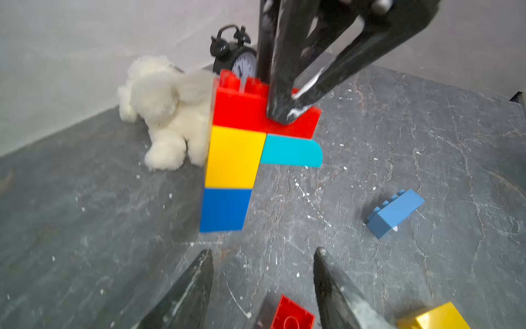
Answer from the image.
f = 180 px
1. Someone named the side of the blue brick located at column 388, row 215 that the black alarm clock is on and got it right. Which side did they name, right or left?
left
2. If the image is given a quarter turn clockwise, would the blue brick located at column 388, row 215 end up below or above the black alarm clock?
below
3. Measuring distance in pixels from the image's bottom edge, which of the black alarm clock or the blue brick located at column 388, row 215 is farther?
the black alarm clock
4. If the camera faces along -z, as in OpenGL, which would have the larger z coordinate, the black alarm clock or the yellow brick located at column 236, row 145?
the yellow brick
